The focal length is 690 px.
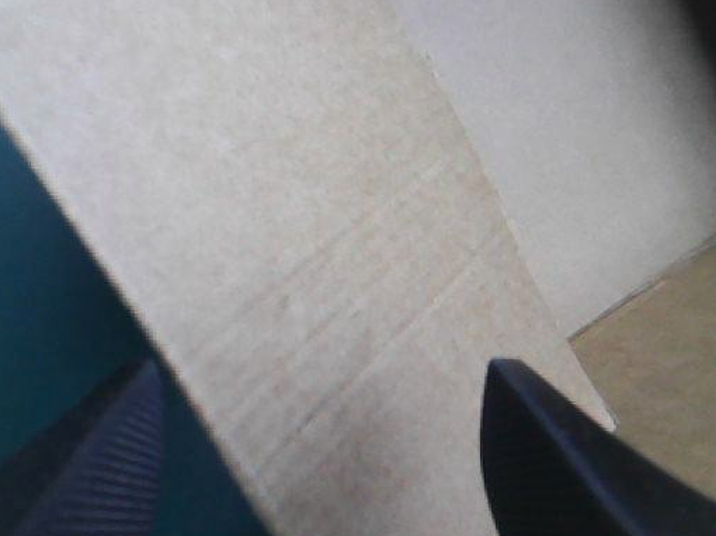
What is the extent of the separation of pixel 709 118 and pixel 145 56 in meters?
0.219

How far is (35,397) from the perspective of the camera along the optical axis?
220 mm

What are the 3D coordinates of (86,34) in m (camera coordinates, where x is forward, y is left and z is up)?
(0.123, 0.050, 0.043)

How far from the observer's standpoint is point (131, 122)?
0.126 metres

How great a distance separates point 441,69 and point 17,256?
0.152 meters

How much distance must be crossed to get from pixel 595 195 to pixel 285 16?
15.0 centimetres

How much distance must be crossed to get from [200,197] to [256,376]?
0.120ft

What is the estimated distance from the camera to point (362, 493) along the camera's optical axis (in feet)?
0.480

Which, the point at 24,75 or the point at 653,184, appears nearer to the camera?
the point at 24,75

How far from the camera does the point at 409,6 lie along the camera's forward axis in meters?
0.233

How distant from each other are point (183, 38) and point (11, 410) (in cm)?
14.4

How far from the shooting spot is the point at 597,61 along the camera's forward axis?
252 mm

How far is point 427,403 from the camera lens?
0.161 metres

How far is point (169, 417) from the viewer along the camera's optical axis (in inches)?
9.06

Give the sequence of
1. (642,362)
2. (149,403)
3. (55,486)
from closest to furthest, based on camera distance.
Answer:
(55,486) → (149,403) → (642,362)

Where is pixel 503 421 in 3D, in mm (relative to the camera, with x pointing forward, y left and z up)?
(110, -22, -24)

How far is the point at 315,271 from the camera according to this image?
14.7 centimetres

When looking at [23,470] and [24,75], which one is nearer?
[23,470]

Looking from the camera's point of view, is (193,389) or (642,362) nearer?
(193,389)

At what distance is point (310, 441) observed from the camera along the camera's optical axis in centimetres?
14.1

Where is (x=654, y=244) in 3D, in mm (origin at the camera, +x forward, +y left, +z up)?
(266, -110, 9)

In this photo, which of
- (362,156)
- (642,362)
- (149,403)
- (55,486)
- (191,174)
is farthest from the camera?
(642,362)

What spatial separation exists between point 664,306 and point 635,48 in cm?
9.4
